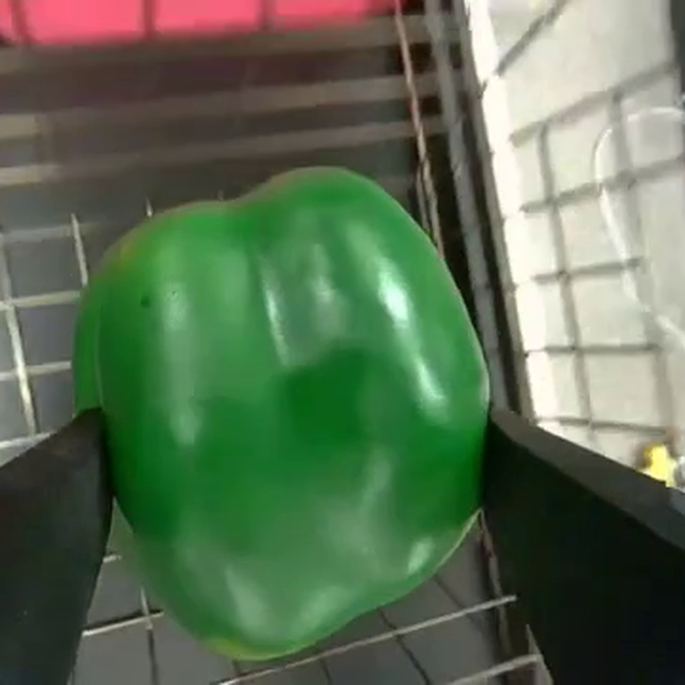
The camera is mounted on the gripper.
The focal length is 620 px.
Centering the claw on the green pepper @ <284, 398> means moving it 0.6 cm left and 1.4 cm up.
